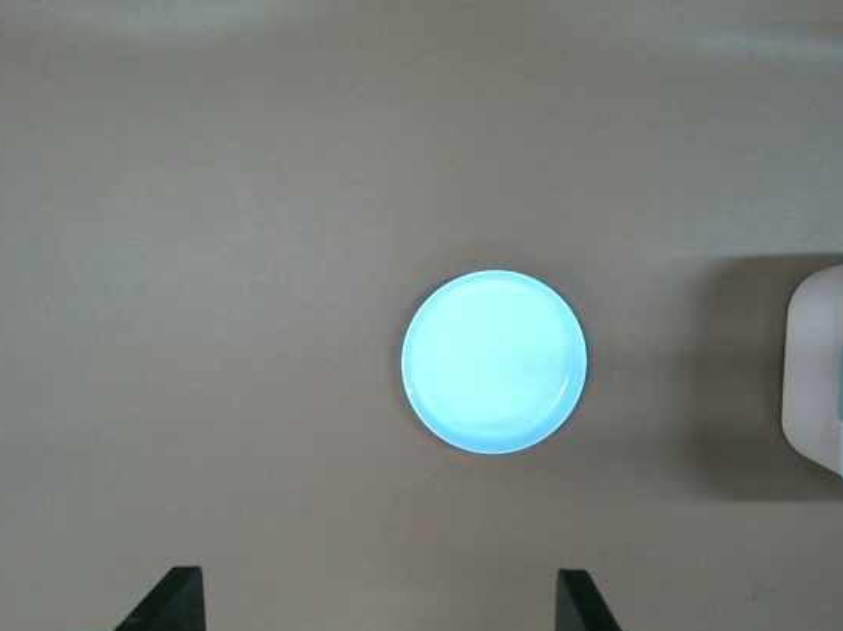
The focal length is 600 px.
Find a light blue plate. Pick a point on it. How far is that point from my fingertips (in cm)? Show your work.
Where the fingertips would meet: pixel (379, 603), depth ≈ 16.4 cm
Light blue plate: pixel (496, 347), depth ≈ 61.4 cm
Ahead = object depth − fingertip depth = 61.4 − 16.4 = 45.0 cm
Right of the fingertips ≈ 9.1 cm
Down from the fingertips ≈ -9.2 cm
Straight-line distance = √(ahead² + right² + down²) = √(45.0² + 9.1² + (-9.2)²) = 46.8 cm
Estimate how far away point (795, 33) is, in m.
0.580
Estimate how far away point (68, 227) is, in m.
0.613
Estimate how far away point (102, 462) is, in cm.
64.1
